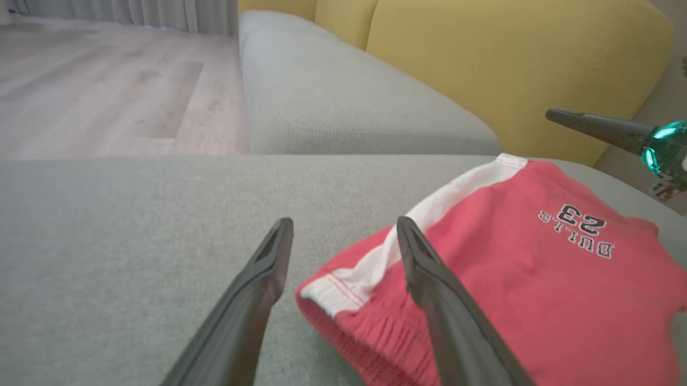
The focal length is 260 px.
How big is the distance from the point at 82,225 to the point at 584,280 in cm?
32.3

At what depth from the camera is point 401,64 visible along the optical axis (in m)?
1.089

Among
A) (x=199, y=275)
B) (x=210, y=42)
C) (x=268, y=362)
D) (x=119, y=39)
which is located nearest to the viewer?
(x=268, y=362)

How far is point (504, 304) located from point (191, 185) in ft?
0.761

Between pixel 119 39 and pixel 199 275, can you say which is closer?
pixel 199 275

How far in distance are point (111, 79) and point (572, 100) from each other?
75.79 inches

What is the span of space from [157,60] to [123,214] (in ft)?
6.835

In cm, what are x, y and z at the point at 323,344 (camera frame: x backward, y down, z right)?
(-12.3, 6.7, -0.9)

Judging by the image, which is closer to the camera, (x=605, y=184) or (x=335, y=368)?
(x=335, y=368)

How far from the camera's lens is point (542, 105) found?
584 mm

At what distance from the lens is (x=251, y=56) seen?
915 mm

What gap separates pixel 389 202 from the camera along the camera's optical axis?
22.8cm

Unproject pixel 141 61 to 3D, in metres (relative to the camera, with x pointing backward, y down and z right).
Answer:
(-1.614, -0.913, -1.283)

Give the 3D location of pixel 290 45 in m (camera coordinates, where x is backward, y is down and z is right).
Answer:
(-0.887, -0.543, -0.179)

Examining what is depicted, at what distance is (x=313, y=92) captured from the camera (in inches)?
21.05

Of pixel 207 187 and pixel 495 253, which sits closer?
pixel 495 253

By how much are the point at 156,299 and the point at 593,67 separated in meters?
0.789

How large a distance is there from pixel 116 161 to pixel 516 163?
0.402 metres

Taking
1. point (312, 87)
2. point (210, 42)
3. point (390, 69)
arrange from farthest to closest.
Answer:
1. point (210, 42)
2. point (390, 69)
3. point (312, 87)

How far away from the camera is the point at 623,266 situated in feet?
0.607

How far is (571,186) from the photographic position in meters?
0.265

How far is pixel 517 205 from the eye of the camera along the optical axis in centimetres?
23.4

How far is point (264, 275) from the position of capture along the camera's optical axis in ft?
0.245
